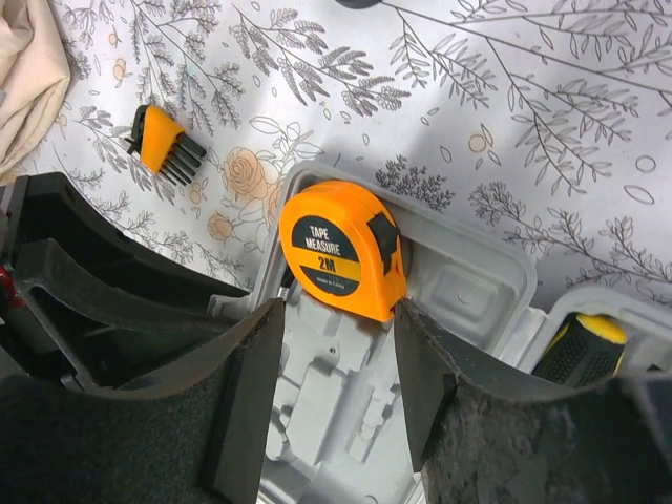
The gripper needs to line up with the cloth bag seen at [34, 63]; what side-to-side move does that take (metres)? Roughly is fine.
Close to 0.21 metres left.
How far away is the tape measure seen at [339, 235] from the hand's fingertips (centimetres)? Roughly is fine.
3 centimetres.
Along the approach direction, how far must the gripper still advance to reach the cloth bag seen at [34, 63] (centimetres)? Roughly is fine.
Approximately 20 centimetres.
